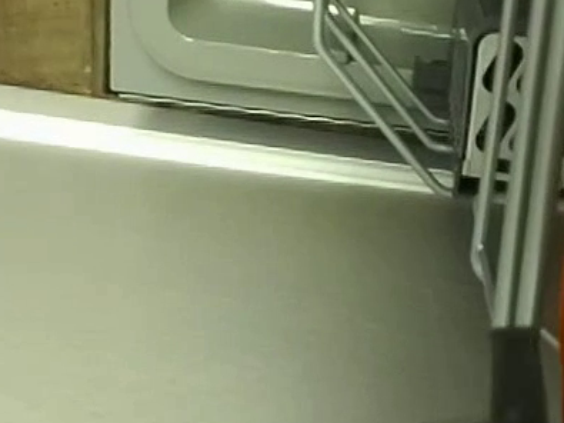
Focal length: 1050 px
| the spot at (224, 382) distance to camera (centimetres) | 53.3 |
| range to the spot at (466, 297) (centimetres) | 64.3 |
| depth to the spot at (429, 383) (centimetres) | 54.0 |
| more remote of the spot at (339, 319) and the spot at (397, 409) | spot at (339, 319) |
| the spot at (433, 350) depth value (centimetres) | 57.6 |
